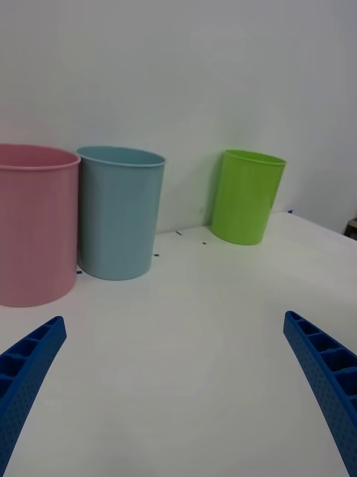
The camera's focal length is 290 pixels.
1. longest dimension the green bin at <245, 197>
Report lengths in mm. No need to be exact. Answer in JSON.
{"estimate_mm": 259}
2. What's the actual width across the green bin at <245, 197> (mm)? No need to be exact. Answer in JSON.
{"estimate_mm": 155}
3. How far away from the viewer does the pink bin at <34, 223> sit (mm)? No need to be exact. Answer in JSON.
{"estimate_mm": 407}
